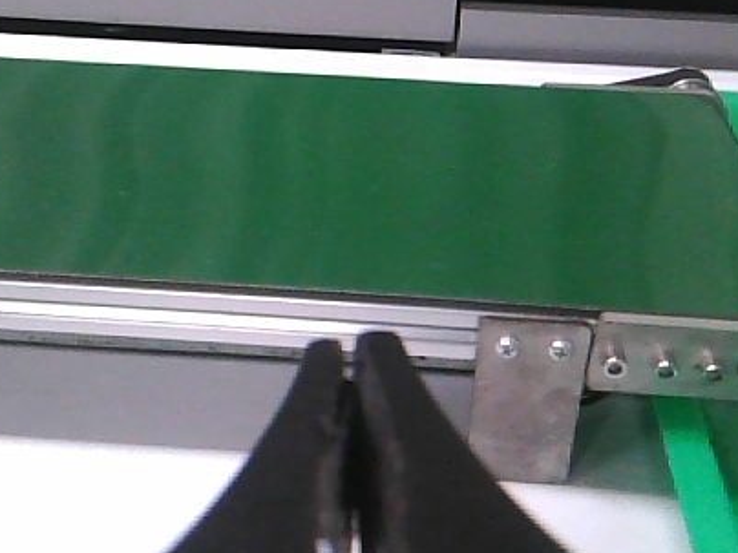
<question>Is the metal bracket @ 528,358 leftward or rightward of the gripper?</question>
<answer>Right</answer>
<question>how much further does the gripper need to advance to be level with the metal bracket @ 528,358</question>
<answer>~5.5 in</answer>
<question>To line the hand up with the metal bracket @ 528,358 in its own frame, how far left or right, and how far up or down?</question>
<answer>Right 2.0 in and down 3.3 in</answer>
